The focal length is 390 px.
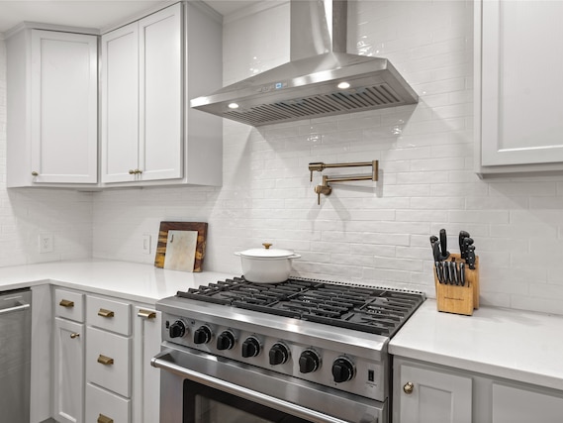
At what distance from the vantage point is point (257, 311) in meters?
1.54

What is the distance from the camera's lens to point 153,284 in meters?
2.12

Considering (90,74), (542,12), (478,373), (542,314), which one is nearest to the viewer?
(478,373)

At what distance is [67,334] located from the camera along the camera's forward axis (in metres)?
2.18

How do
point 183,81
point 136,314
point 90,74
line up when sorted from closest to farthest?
point 136,314 < point 183,81 < point 90,74

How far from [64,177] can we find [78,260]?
794 millimetres

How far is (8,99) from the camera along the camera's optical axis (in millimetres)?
2720

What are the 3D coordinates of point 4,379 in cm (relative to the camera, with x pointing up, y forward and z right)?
(-90, 207, -149)

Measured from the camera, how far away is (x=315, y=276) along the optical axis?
2.16 meters

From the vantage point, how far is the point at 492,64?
4.60ft

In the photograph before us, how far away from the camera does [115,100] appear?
2560 millimetres

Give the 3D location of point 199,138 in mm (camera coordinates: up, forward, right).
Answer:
(440, 2334, -494)

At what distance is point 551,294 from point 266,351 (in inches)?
46.0

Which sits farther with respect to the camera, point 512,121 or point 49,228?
point 49,228

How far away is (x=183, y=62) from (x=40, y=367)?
1930 mm

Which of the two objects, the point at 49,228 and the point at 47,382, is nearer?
the point at 47,382

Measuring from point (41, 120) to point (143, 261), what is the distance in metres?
1.18

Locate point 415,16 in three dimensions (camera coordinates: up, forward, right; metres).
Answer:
(0.93, 1.87, 0.64)

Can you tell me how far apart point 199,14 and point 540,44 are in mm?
1797

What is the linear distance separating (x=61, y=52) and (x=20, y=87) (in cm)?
37

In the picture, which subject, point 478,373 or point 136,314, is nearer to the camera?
point 478,373

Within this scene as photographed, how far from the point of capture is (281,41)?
2.28 m

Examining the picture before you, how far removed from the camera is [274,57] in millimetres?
2310
